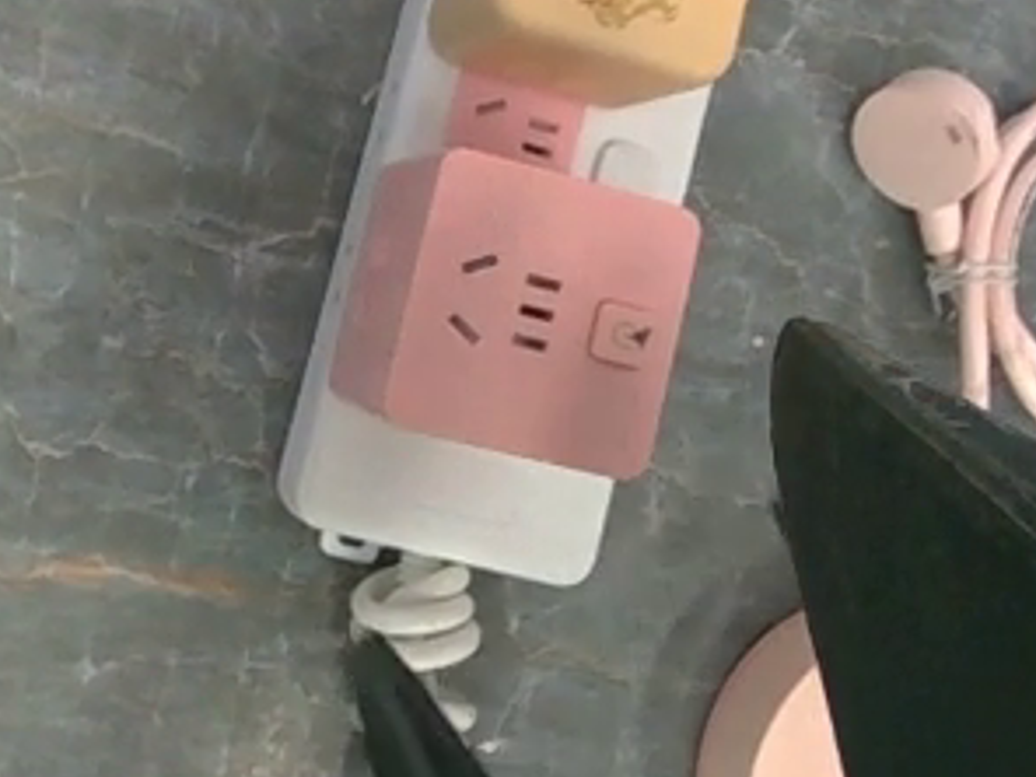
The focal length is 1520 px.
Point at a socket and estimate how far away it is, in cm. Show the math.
Pixel: (526, 267)
Edge pixels: (353, 269), (673, 347)
Apparent size = sqrt((673 - 353)**2 + (347 - 269)**2) = 329 px
True size ~ 7.2 cm
Depth = focal length * true size / apparent size = 1520 * 7.2 / 329 = 33.3 cm
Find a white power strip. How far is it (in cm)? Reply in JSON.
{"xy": [393, 488], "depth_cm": 36.5}
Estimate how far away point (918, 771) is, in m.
0.11
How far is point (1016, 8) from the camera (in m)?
0.44
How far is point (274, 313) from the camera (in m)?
0.39
